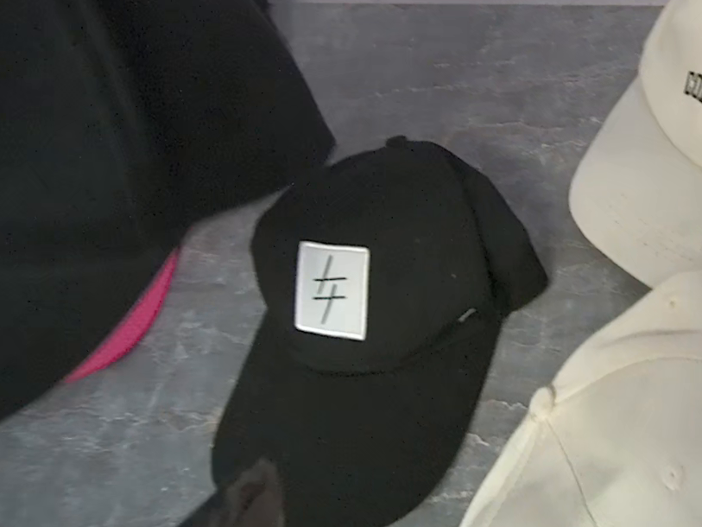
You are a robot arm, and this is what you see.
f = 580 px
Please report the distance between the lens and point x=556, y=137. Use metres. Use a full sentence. The camera sees point x=556, y=137 at a depth of 0.39 m.
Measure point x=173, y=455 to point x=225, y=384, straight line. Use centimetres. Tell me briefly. Straight-line distance, point x=173, y=455 to point x=225, y=384: 5 cm.
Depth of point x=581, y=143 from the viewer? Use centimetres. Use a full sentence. Measured from the camera, point x=581, y=143 is 38 cm away.
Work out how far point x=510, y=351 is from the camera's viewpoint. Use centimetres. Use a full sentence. Measured from the camera, point x=510, y=351 is 34 cm away.
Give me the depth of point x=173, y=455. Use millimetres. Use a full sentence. Looking through the camera, point x=173, y=455 is about 442 mm away.
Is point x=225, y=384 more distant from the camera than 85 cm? Nope
